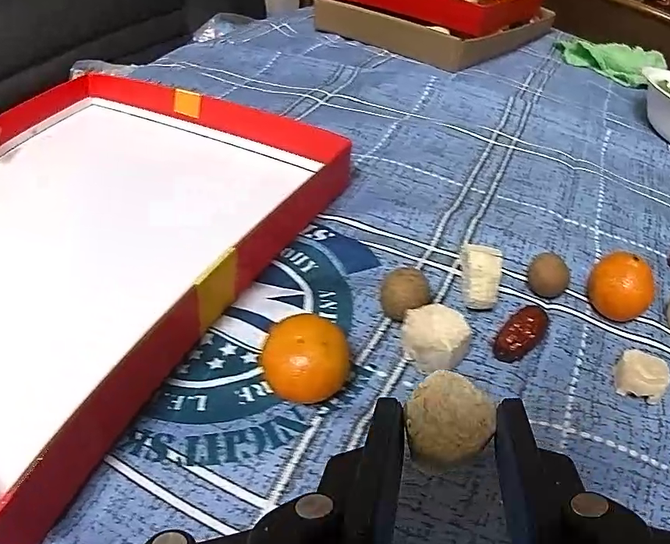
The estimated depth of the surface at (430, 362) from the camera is 182 millimetres.
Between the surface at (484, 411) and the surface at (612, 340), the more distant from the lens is the surface at (612, 340).
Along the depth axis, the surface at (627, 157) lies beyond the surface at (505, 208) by 63 millimetres.
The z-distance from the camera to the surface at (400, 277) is 203 millimetres.
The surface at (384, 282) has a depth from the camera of 205 millimetres.
